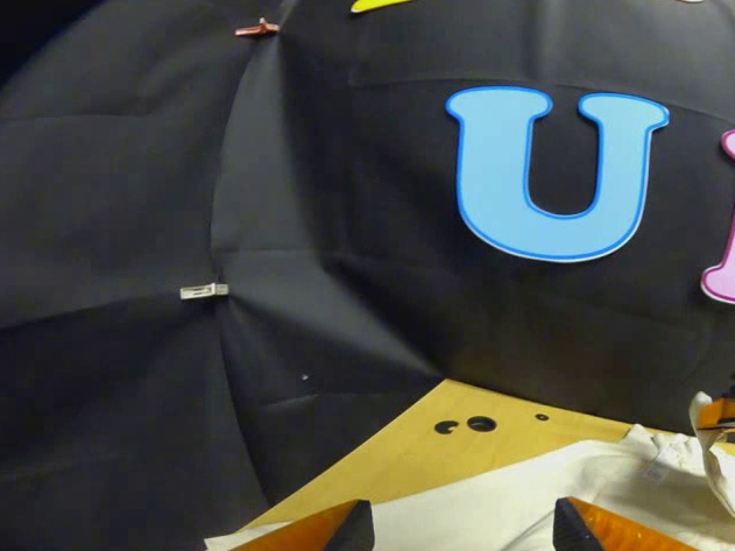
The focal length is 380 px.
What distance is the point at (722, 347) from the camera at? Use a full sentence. Along the camera's viewing axis, the point at (722, 347) is 14.7 in out.
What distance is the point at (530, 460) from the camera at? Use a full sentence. Along the camera's viewing axis, the point at (530, 460) is 18.2 in out.
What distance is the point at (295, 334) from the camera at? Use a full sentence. Along the camera's viewing axis, the point at (295, 334) is 29.8 in out.
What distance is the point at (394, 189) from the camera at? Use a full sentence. Along the camera's viewing axis, the point at (394, 189) is 26.1 in out.
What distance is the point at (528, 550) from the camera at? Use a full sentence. Along the camera's viewing axis, the point at (528, 550) is 10.6 in out.
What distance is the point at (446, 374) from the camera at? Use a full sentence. Along the camera's viewing axis, the point at (446, 374) is 29.3 in out.
